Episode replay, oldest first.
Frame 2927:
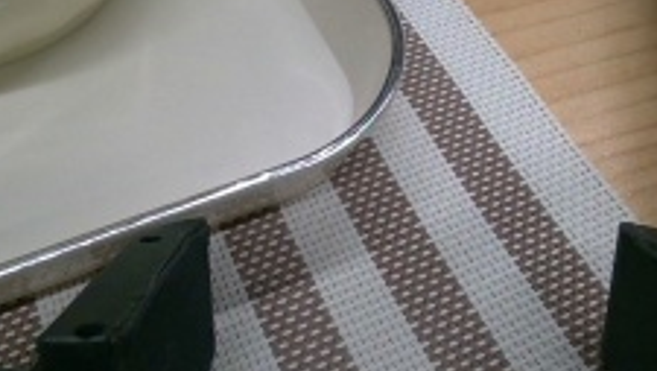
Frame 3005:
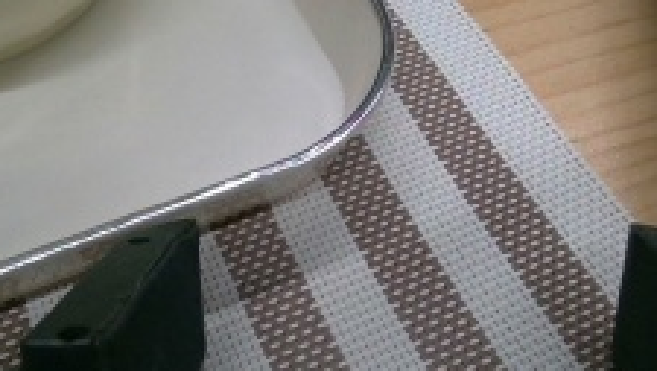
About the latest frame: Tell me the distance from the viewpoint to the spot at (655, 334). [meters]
0.079 m
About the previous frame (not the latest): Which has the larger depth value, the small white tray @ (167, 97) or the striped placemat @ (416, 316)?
The small white tray
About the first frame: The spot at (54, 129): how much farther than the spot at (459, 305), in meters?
0.021 m
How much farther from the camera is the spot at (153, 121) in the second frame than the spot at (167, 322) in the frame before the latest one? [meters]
0.054 m
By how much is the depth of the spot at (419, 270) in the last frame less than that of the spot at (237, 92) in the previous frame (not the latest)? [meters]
0.023 m
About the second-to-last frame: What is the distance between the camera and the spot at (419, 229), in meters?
0.115 m
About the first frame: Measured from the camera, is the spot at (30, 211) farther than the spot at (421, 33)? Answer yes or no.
No
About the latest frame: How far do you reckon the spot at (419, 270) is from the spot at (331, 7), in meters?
0.059 m
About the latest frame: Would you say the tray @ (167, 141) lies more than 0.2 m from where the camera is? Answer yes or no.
No
